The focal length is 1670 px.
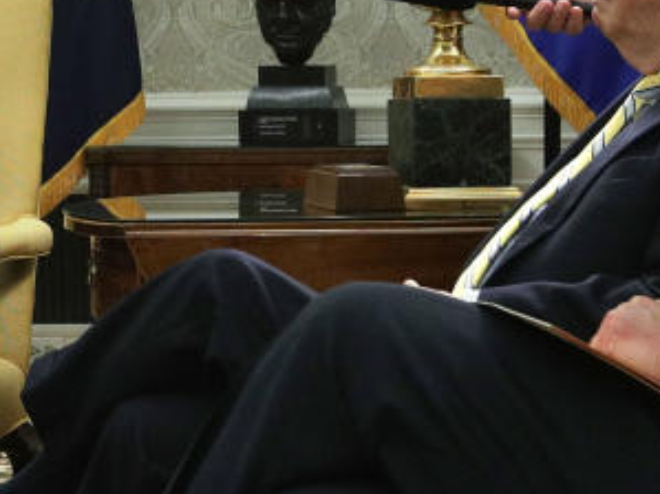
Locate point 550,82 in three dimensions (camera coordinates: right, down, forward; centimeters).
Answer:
(51, -38, 389)

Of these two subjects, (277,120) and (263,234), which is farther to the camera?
(277,120)

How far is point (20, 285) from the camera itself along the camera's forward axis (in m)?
2.91

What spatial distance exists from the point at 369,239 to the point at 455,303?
3.49ft

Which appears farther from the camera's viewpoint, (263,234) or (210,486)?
(263,234)

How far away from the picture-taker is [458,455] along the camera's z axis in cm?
151

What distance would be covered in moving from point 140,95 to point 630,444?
9.44 ft

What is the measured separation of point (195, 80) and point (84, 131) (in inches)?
17.2

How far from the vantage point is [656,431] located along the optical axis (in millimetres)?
1482

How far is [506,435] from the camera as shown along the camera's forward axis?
1502 mm

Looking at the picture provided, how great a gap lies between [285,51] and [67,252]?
1039 millimetres

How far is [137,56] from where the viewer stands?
420cm

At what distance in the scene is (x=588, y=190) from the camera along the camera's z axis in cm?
203

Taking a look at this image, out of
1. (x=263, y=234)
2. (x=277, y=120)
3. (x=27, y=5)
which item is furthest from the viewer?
(x=277, y=120)

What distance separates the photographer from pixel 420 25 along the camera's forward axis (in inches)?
174

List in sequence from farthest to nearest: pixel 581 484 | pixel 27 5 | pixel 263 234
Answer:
pixel 27 5, pixel 263 234, pixel 581 484

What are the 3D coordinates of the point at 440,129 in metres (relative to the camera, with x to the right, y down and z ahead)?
(0.19, -0.20, 2.84)

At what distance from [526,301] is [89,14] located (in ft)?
7.96

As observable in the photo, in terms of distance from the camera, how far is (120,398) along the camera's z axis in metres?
1.97

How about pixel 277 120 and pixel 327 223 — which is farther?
pixel 277 120

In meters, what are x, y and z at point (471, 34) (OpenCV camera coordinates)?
(0.37, -0.55, 4.36)

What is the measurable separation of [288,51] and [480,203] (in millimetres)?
1248

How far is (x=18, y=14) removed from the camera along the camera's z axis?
10.1 ft
